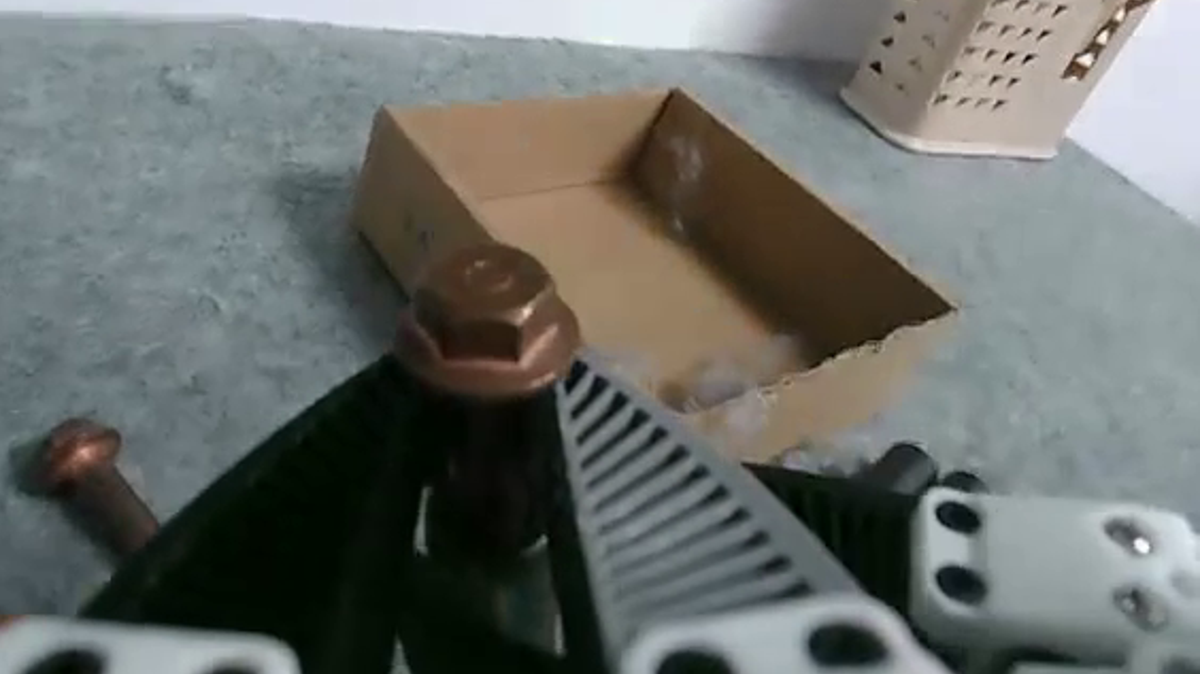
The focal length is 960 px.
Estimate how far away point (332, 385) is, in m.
0.310
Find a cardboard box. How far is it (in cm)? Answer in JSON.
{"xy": [696, 260], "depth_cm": 42.5}
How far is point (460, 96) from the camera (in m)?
0.510
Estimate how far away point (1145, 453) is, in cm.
40.4
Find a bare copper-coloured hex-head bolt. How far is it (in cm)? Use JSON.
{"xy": [77, 470], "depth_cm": 24.6}
